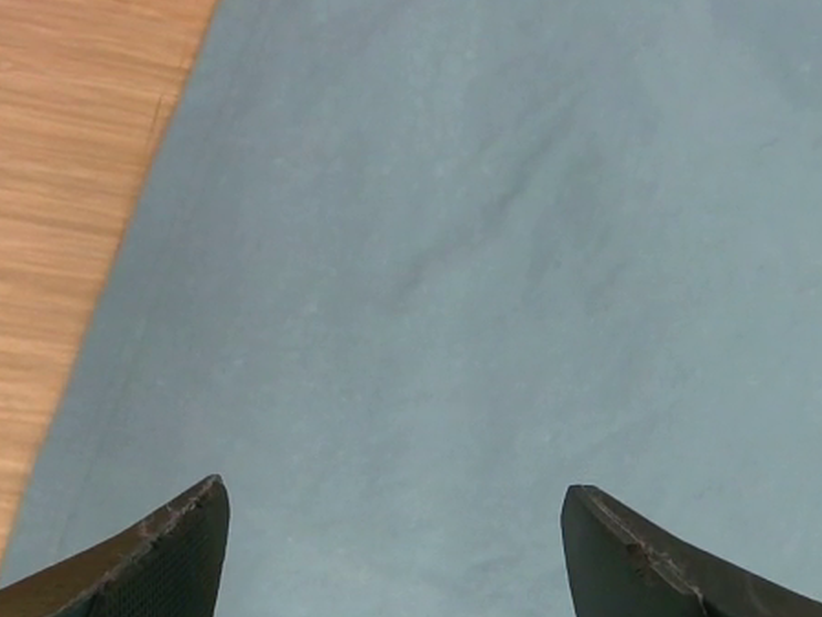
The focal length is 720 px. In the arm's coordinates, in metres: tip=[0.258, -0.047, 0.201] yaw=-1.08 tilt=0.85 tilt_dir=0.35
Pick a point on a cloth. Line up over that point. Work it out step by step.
Cloth: pixel (491, 238)
Spot straight below the gripper: (339, 431)
Error right in the image ≈ 0.071 m
Error up in the image ≈ 0.090 m
Image right, in the arm's axes = (cos(yaw), sin(yaw)) = (cos(-1.08), sin(-1.08)) = (0.471, -0.882)
Image up, in the arm's axes = (-sin(yaw), cos(yaw)) = (0.882, 0.471)
Move = error right × image right + error up × image up = 0.071 × (0.471, -0.882) + 0.090 × (0.882, 0.471) = (0.113, -0.020) m
New position = tip + move = (0.258, -0.047) + (0.113, -0.020) = (0.371, -0.067) m
Distance to move = √(0.113² + (-0.020)²) = 0.115 m
Lined up before moving (within 0.02 m)? 0.115 ≥ 0.02, so no
